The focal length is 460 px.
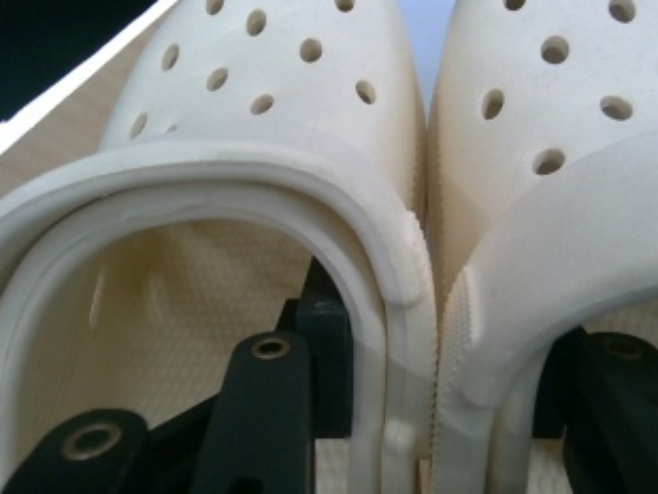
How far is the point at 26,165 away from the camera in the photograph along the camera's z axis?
496 millimetres

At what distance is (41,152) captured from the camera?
1.639ft

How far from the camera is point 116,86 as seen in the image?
1.715 feet

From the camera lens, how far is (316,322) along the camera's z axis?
7.7 cm

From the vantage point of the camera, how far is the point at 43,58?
1.064 meters

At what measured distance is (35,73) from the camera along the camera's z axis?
108.1 centimetres
